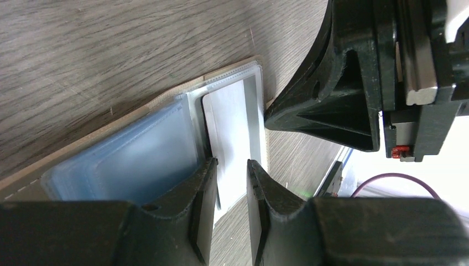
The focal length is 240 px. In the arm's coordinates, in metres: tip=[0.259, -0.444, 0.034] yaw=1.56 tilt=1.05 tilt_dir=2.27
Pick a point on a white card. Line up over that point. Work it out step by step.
White card: pixel (235, 127)
Where the gripper would land: (213, 158)
Error right in the picture: about 0.017 m
Error up in the picture: about 0.019 m
Picture right, in the arm's axes = (cos(yaw), sin(yaw)) = (cos(1.56), sin(1.56)) = (0.011, 1.000)
Picture up, in the arm's axes = (-sin(yaw), cos(yaw)) = (-1.000, 0.011)
Move = error right * picture right + error up * picture up = 0.017 * (0.011, 1.000) + 0.019 * (-1.000, 0.011) = (-0.019, 0.017) m
Goal = tip + move = (0.259, -0.444) + (-0.019, 0.017) = (0.240, -0.427) m
Distance to move = sqrt((-0.019)^2 + 0.017^2) = 0.025 m
Already lined up (within 0.02 m)? 0.025 >= 0.02, so no
